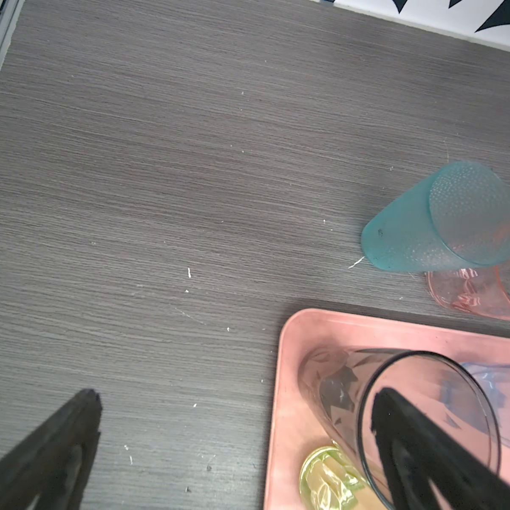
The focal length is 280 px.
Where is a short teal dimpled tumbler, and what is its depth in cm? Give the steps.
Position in the image: (451, 224)
Endpoints: (435, 172), (444, 270)
Span in the image = √((444 − 435)² + (270 − 172)²) = 98 px
Actual span ≈ 7.4 cm
Depth = focal length × actual span ÷ span in the image = 280 × 7.4 ÷ 98 = 21.1 cm
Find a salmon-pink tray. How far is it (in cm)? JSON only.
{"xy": [313, 328], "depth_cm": 29.8}
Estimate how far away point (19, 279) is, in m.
0.279
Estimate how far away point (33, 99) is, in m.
0.318
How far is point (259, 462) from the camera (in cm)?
26.9
